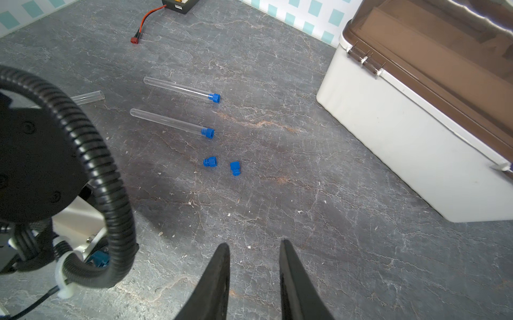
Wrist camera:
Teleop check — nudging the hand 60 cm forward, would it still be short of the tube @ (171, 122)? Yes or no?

no

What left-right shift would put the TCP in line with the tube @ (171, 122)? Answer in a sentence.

The off-center distance of the tube @ (171, 122) from the gripper centerline is 15.6 cm left.

